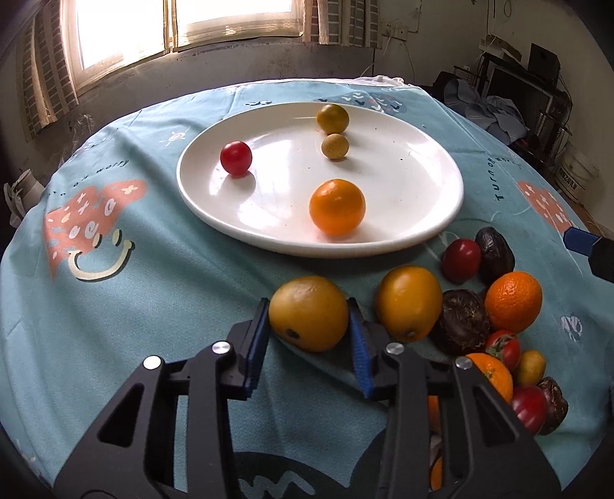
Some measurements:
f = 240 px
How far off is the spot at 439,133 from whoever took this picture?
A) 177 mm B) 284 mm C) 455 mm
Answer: B
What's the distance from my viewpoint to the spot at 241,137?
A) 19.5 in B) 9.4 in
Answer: B
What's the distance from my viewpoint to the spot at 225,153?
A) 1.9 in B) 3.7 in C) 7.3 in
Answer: C
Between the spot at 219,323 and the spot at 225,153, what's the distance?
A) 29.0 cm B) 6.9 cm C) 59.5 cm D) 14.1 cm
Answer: D
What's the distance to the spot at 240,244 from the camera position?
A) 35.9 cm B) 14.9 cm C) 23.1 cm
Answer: B
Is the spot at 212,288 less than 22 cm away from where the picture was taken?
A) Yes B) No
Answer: A
